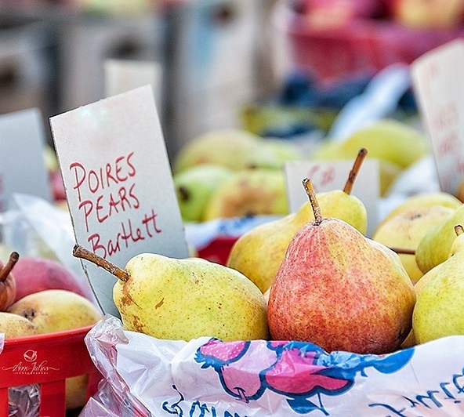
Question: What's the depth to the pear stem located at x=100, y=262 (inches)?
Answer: roughly 28.2 inches

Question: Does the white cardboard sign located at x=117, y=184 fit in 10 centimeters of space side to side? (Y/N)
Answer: Y

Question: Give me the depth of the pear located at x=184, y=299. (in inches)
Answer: roughly 27.8 inches

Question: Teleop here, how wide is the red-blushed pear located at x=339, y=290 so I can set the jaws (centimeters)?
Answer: roughly 7.7 centimeters

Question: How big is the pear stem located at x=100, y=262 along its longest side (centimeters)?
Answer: roughly 3.4 centimeters

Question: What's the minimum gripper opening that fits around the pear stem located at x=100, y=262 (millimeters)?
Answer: roughly 5 millimeters

